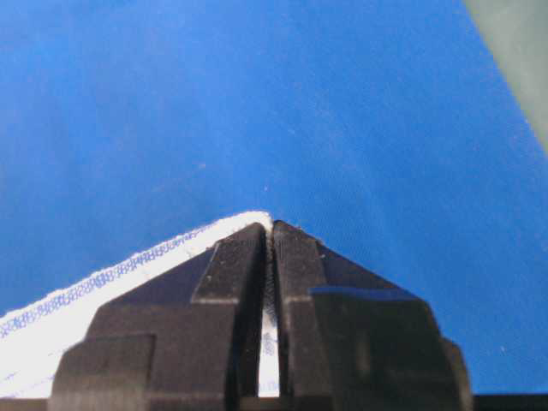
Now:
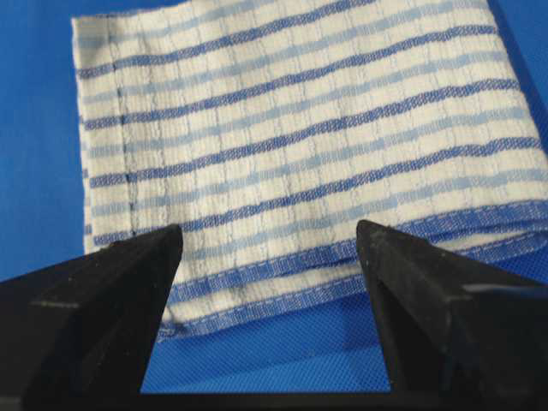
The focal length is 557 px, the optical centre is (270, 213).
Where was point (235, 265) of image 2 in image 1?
out of view
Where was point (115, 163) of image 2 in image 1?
out of view
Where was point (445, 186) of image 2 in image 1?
out of view
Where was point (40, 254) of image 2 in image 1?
out of view
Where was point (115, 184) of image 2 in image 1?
out of view
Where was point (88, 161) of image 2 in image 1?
out of view
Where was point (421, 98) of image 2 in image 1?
out of view
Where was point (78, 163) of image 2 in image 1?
out of view
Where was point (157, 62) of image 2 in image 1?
out of view
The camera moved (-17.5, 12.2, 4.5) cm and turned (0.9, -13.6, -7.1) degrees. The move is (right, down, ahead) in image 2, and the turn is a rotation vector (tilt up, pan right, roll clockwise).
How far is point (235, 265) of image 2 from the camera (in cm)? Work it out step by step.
In image 1: out of view, so can't triangulate
Depth ≈ 21.3 cm
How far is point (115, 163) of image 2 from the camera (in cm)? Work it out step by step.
In image 1: out of view, so can't triangulate
Depth ≈ 23.4 cm
